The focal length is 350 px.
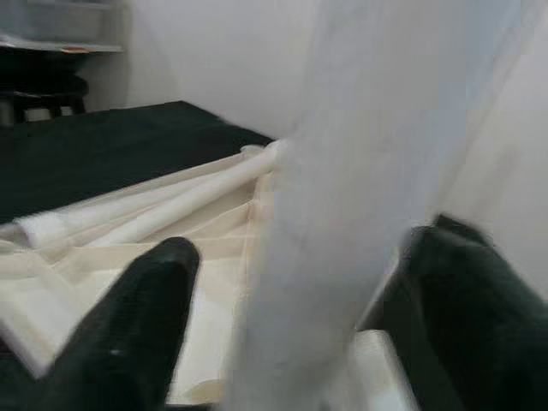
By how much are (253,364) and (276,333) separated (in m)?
0.015

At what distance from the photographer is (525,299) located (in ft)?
0.223

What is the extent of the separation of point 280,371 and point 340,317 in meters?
0.023

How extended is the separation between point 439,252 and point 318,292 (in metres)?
0.029

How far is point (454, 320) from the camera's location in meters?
0.074

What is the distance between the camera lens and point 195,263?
95mm

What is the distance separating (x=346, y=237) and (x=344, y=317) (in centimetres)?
2.2

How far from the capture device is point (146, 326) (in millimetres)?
69

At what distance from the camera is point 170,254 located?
8.8cm

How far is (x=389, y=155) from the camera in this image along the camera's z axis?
7.0cm

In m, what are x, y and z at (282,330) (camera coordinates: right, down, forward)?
(0.001, 0.030, 0.085)

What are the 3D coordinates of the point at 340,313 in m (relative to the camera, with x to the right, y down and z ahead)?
(0.015, 0.027, 0.085)

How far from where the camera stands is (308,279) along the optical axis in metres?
0.079

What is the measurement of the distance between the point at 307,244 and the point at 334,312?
0.020 meters

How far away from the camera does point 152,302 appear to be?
0.236 ft

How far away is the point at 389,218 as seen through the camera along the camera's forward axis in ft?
0.255

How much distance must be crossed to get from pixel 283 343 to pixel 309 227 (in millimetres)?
32

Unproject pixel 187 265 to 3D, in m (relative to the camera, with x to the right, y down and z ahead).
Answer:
(-0.023, 0.016, 0.089)
